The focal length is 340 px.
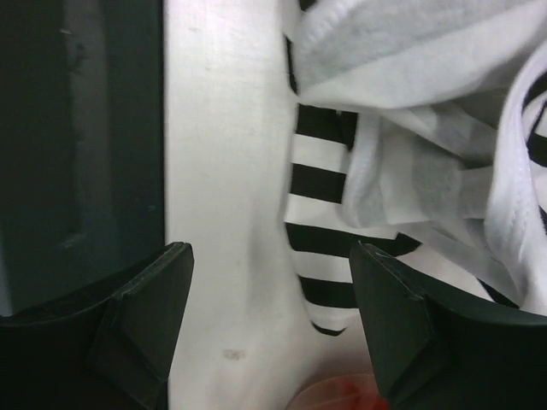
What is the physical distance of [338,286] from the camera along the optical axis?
0.23m

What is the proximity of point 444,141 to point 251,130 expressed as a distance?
0.12 metres

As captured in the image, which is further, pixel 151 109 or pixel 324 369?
pixel 324 369

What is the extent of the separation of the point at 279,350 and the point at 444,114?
0.22 m

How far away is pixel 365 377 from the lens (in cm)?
23.6

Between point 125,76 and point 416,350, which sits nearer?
point 416,350

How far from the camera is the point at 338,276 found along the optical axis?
0.23 m

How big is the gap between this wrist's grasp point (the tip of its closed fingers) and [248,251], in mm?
111

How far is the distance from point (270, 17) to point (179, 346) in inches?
10.38

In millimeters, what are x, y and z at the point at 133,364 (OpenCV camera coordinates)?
(-37, 43, 90)

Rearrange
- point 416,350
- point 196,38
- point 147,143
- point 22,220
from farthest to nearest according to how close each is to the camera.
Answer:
point 22,220 > point 147,143 > point 196,38 > point 416,350

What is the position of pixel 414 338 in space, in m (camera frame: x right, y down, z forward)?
(0.036, 0.034, 0.085)

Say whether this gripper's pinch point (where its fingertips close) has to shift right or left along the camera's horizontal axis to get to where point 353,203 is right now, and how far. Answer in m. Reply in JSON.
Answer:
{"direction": "right", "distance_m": 0.052}

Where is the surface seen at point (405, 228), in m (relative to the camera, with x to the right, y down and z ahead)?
(0.084, 0.016, 0.211)

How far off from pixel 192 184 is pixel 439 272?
0.20 meters

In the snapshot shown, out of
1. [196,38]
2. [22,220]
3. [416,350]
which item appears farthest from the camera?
[22,220]

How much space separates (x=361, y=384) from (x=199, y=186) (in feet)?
0.59

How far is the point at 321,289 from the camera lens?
9.18 inches

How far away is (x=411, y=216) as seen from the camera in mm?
194

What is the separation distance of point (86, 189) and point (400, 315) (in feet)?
0.78

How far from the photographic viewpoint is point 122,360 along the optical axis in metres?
0.08

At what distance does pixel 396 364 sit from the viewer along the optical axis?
0.320ft

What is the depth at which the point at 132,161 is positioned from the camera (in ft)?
0.80

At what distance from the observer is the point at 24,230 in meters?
0.26

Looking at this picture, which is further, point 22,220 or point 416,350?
point 22,220

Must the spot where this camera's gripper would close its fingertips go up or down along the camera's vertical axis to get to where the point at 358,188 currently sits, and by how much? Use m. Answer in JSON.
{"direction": "up", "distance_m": 0.028}

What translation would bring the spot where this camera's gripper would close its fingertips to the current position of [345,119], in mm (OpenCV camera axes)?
(47, -69, 52)
